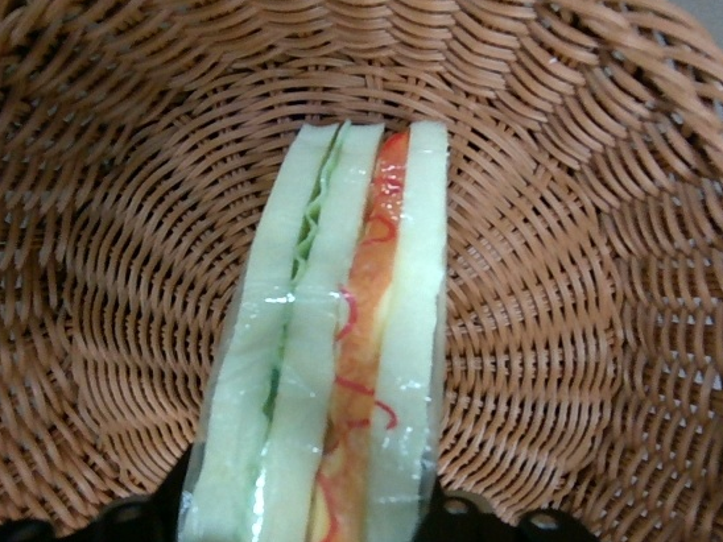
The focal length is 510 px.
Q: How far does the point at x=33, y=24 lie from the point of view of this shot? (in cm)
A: Roughly 13.5 centimetres.
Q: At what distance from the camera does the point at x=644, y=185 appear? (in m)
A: Maybe 0.151 metres.
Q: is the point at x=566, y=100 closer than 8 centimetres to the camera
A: nope
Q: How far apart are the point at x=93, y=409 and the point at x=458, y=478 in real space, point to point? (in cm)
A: Around 15.3 centimetres, point to point.
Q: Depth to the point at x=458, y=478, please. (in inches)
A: 8.1 inches or so.
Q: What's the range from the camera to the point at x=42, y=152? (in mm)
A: Approximately 170 millimetres.
